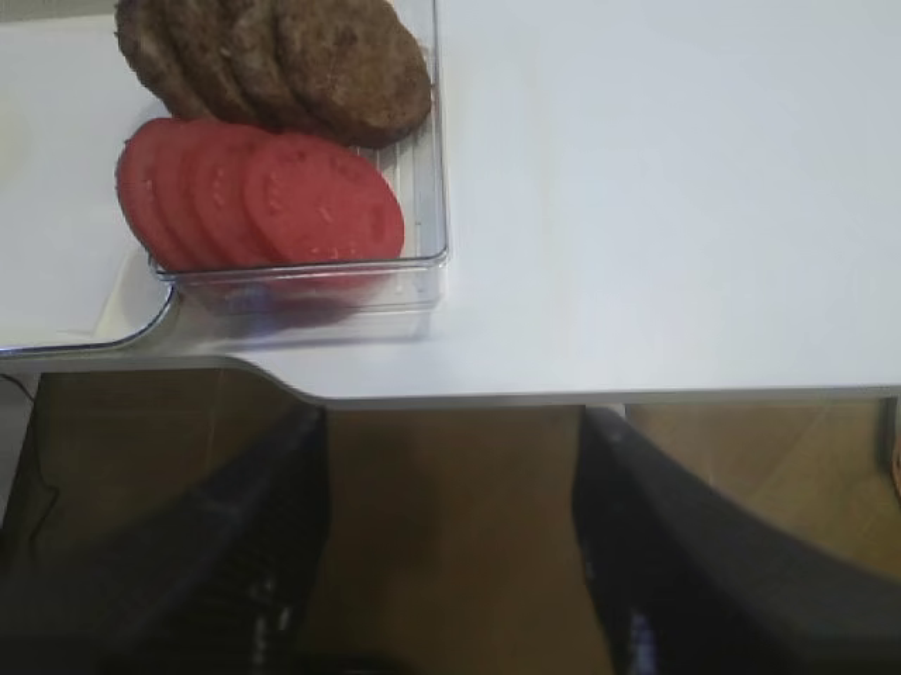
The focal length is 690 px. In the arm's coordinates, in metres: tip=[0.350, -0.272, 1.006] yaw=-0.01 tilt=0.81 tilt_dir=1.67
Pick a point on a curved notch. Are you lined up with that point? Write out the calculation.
Curved notch: pixel (283, 387)
Spot straight below the gripper: (520, 610)
Error right in the image ~ -0.106 m
Error up in the image ~ 0.082 m
Image right, in the arm's axes = (cos(yaw), sin(yaw)) = (cos(-0.01), sin(-0.01)) = (1.000, -0.010)
Image up, in the arm's axes = (-sin(yaw), cos(yaw)) = (0.010, 1.000)
Move = error right * image right + error up * image up = -0.106 * (1.000, -0.010) + 0.082 * (0.010, 1.000) = (-0.105, 0.083) m
Target = tip + move = (0.350, -0.272) + (-0.105, 0.083) = (0.245, -0.189) m
Distance to move = sqrt((-0.105)**2 + 0.083**2) = 0.134 m
Lined up (within 0.02 m)? 0.134 >= 0.02, so no
